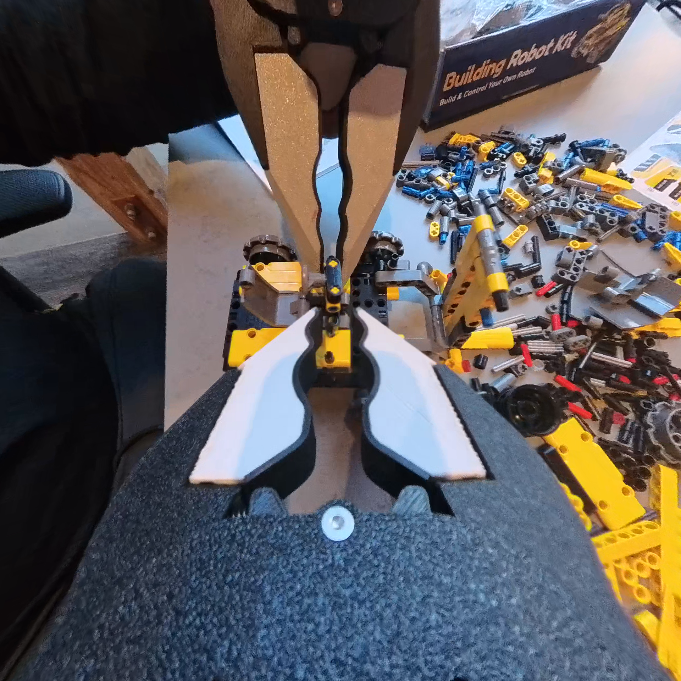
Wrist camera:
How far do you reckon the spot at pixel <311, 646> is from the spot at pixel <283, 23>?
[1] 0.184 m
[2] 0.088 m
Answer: 1
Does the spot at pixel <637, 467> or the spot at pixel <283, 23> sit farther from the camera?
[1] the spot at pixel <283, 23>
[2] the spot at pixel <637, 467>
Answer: 2
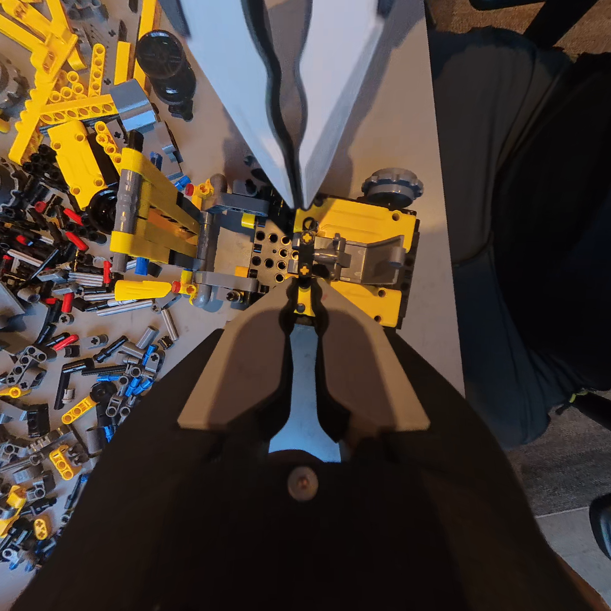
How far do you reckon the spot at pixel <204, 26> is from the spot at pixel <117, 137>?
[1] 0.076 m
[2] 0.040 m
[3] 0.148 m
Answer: 3
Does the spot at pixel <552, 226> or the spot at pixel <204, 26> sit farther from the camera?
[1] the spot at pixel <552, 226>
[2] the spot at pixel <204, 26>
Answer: 1
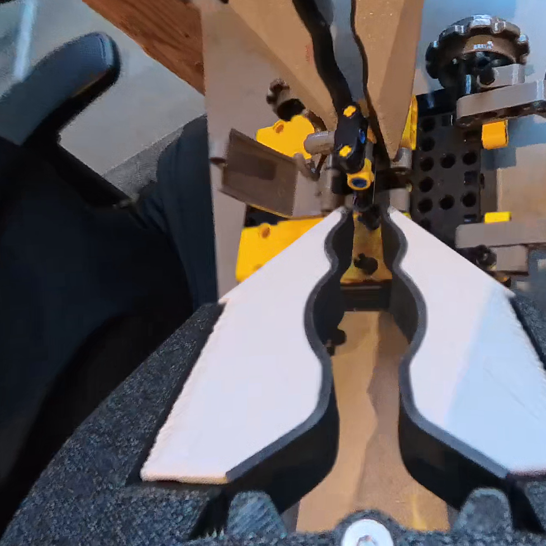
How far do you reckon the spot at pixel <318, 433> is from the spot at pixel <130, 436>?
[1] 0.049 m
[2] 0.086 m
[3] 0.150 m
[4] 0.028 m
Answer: 4
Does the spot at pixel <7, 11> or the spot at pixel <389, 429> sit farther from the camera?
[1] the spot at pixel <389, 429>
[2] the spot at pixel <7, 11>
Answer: 2
